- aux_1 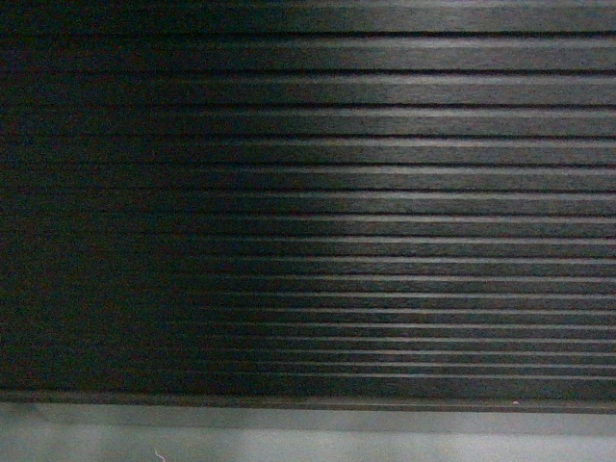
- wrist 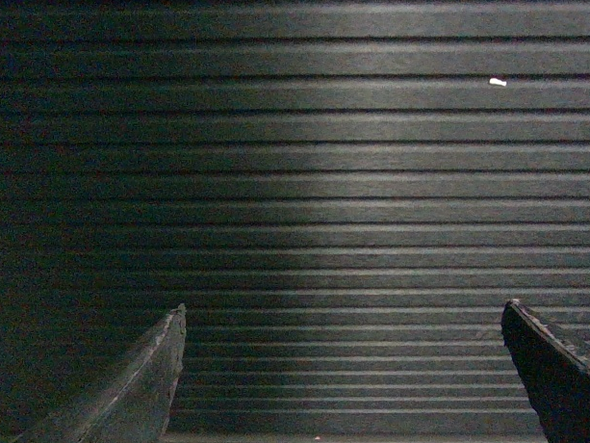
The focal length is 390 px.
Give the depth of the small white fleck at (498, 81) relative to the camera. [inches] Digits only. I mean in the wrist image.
10.3

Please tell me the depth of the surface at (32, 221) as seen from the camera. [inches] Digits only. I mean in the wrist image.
12.6

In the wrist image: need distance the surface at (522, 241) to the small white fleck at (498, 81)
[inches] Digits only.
5.5

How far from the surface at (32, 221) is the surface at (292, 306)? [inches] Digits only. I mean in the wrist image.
9.1

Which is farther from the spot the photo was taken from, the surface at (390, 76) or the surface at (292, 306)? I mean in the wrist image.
surface at (292, 306)

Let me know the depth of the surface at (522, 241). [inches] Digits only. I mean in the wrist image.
12.7

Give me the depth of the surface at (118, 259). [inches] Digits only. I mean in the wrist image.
13.2

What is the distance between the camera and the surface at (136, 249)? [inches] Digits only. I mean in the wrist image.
13.0

